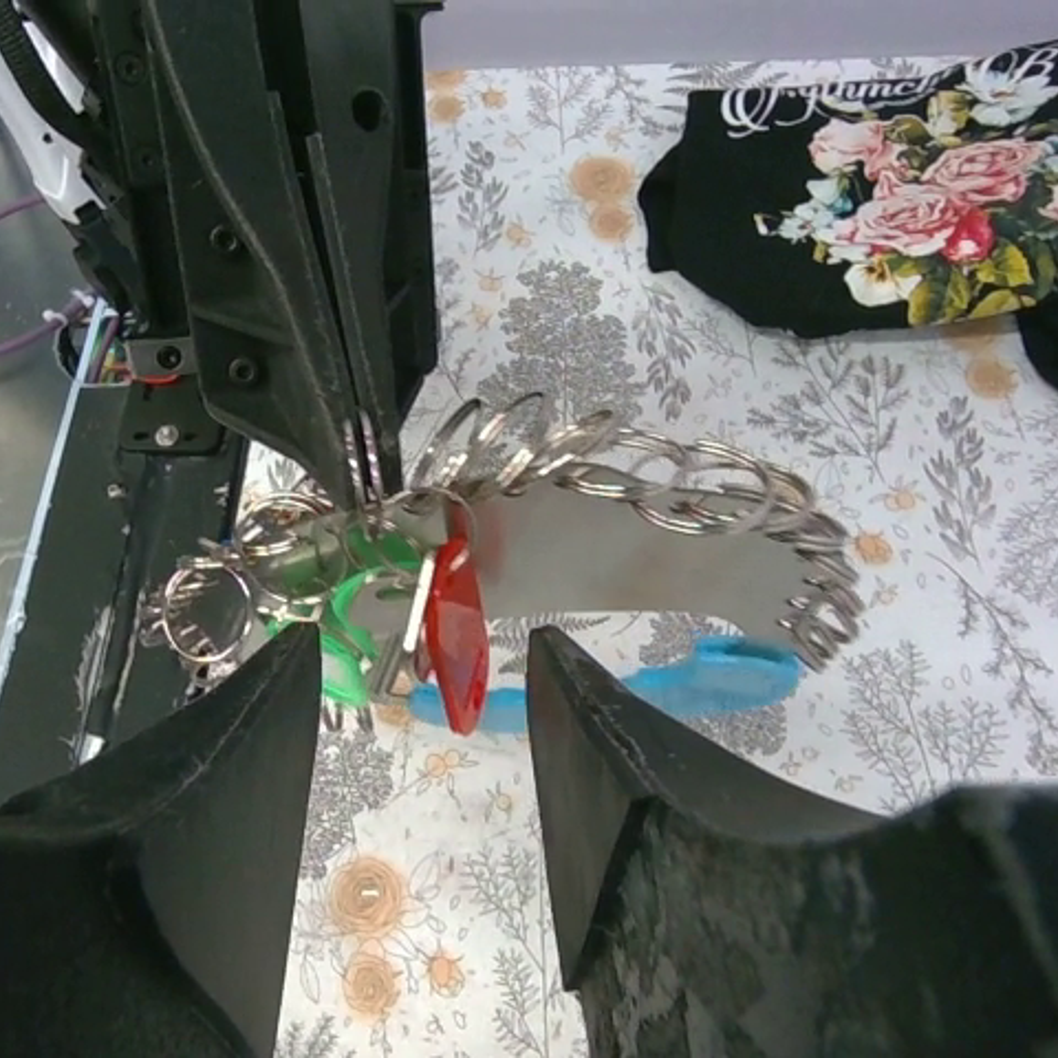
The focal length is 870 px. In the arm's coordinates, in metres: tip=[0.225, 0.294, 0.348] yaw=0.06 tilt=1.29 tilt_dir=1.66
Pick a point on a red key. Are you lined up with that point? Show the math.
Red key: at (455, 629)
Spot straight below the gripper: (422, 646)
Offset right in the picture ≈ 0.005 m
Offset up in the picture ≈ 0.005 m
Picture right, in the arm's axes = (cos(yaw), sin(yaw)) = (cos(0.06), sin(0.06)) = (0.998, 0.060)
Picture up, in the arm's axes = (-sin(yaw), cos(yaw)) = (-0.060, 0.998)
Move = offset right × picture right + offset up × picture up = 0.005 × (0.998, 0.060) + 0.005 × (-0.060, 0.998) = (0.005, 0.005) m
New position = tip + move = (0.225, 0.294) + (0.005, 0.005) = (0.230, 0.299) m
Length of the move = √(0.005² + 0.005²) = 0.007 m
Lined up (within 0.02 m)? 0.007 < 0.02, so yes
